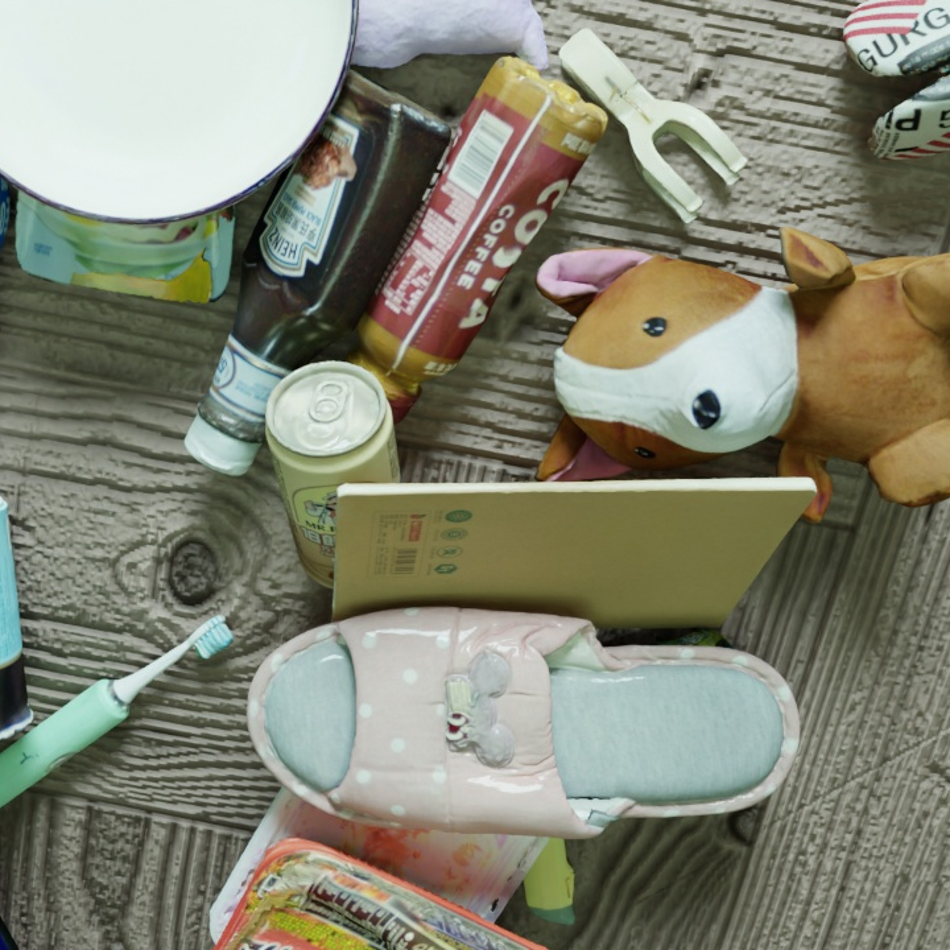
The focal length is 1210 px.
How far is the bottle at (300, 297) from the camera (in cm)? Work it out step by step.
Endpoints: (398, 93), (211, 469)
Real size ≈ 19.9 cm
Apparent size = √((398 - 211)² + (469 - 93)²) = 420 px
Distance from the camera = focal length × real size / apparent size = 1210 × 19.9 / 420 = 57.3 cm
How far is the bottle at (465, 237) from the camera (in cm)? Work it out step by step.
Endpoints: (562, 80), (375, 376)
Real size ≈ 16.4 cm
Apparent size = √((562 - 375)² + (376 - 80)²) = 350 px
Distance from the camera = focal length × real size / apparent size = 1210 × 16.4 / 350 = 56.7 cm
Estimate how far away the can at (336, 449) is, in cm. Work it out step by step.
Endpoints: (278, 384), (332, 585)
Real size ≈ 10.0 cm
Apparent size = √((332 - 278)² + (585 - 384)²) = 208 px
Distance from the camera = focal length × real size / apparent size = 1210 × 10.0 / 208 = 58.2 cm
